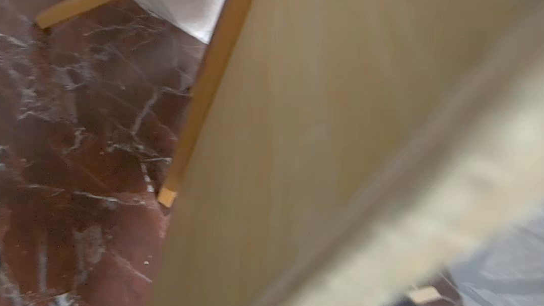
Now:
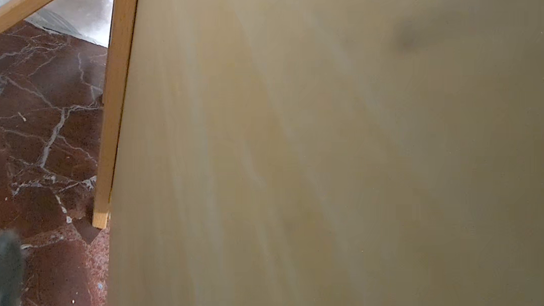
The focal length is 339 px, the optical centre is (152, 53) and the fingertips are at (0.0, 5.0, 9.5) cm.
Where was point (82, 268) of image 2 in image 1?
[156, 236]
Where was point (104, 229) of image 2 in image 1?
[168, 206]
